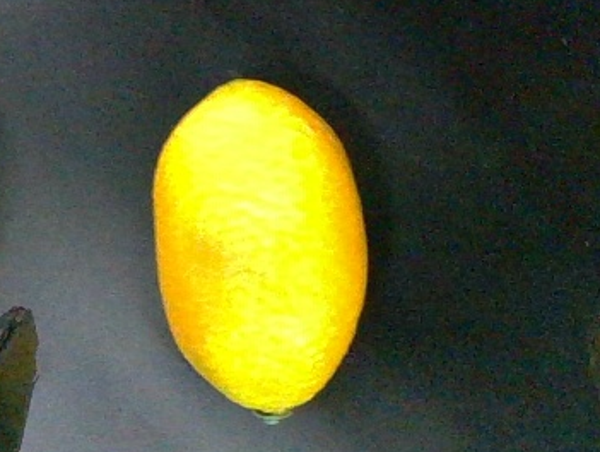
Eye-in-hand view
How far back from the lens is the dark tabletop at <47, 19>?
around 20.6 cm
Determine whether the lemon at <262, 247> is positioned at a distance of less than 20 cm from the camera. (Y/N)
Y
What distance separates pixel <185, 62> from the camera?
around 20.7 cm
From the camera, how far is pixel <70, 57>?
around 20.5 cm
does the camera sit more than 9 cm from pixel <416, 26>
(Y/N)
Y
